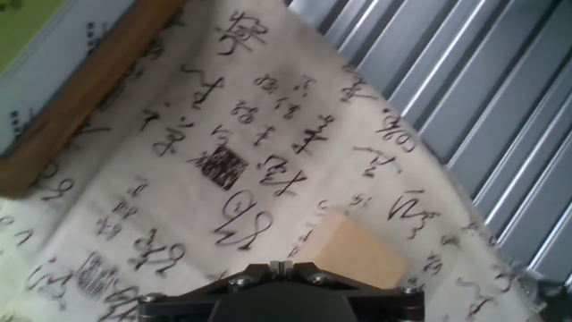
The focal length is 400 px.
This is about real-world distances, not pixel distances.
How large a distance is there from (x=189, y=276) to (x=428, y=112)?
255 millimetres

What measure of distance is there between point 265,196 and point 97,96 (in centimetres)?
16.0

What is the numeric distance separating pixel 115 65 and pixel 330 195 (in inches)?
8.15

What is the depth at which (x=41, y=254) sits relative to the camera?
33.3 cm

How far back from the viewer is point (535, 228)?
1.226ft

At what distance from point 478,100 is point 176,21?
27.5 cm

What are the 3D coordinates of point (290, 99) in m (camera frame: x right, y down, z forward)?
(0.002, -0.050, 0.351)

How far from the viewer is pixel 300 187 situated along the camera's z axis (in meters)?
0.352

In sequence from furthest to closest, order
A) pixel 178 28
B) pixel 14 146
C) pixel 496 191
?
pixel 496 191 → pixel 178 28 → pixel 14 146

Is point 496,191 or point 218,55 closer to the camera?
point 218,55

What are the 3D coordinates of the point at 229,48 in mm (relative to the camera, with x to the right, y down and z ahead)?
(-51, -93, 346)

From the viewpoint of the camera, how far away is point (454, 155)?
1.204 ft

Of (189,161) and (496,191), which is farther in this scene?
(496,191)

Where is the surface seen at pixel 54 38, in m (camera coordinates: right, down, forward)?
(-0.162, -0.083, 0.282)

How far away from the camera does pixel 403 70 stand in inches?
14.27

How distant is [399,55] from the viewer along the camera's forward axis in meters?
0.362

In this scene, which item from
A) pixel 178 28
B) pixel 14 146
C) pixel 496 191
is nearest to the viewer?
pixel 14 146

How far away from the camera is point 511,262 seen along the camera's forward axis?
372mm

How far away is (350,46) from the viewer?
0.358 metres

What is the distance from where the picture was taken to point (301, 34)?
0.350m

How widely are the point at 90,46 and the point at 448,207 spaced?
31.6 cm
